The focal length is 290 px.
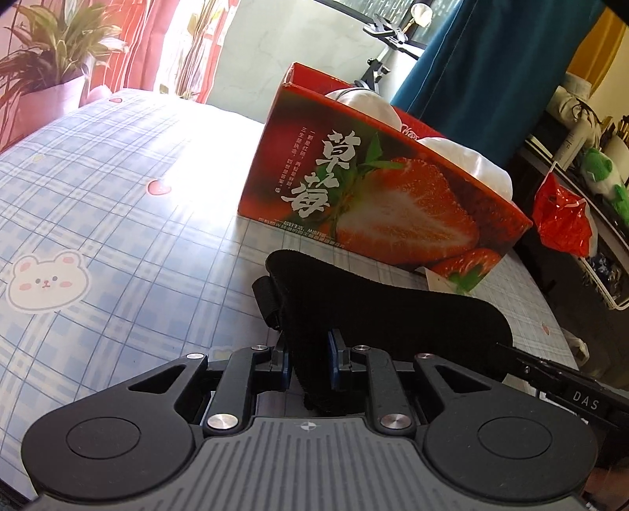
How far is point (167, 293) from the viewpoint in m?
0.182

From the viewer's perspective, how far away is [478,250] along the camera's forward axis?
0.296 metres

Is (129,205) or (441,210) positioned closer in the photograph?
(129,205)

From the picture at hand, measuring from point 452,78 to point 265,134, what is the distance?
46.3cm

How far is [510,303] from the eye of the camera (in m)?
0.395

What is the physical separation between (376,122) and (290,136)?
0.068 meters

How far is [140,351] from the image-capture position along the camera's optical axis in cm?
14.6

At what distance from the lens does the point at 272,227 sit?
0.276 meters

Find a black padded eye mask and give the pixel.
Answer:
(377, 311)

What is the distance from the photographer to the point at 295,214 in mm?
266

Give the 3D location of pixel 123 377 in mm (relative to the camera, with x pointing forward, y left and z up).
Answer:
(131, 103, -62)

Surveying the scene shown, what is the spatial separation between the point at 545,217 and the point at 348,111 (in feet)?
1.571

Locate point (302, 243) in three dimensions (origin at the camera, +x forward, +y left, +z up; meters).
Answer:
(0.278, 0.007, 0.021)

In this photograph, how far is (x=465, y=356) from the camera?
0.182 meters

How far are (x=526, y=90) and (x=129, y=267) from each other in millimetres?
700

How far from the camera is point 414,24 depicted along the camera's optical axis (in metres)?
1.504

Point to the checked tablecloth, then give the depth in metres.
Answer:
[118,189], 0.224 metres

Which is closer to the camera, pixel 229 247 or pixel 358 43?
pixel 229 247

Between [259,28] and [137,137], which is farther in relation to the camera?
[259,28]
